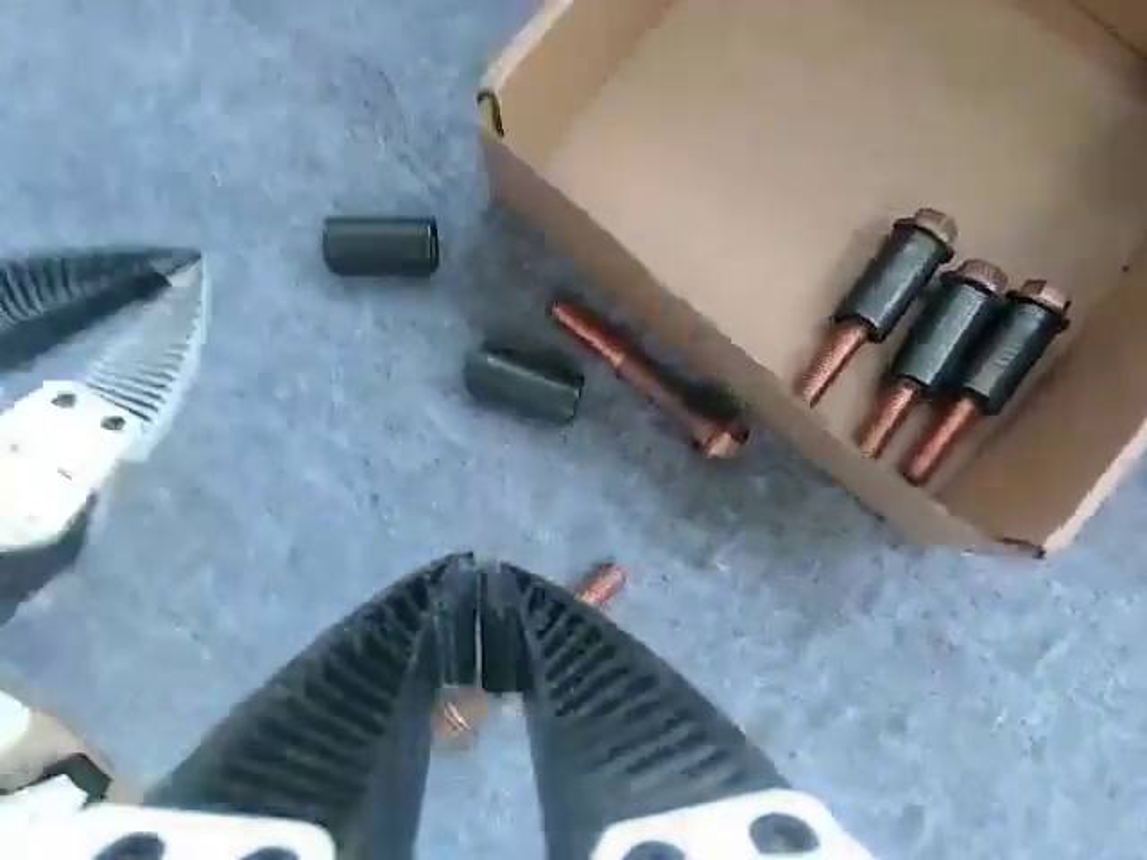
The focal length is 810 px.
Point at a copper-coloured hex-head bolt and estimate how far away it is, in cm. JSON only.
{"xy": [719, 439], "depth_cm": 25.6}
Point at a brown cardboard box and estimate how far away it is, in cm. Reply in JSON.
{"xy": [723, 153], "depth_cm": 27.4}
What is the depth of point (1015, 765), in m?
0.253
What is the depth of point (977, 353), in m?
0.250
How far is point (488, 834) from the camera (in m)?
0.251
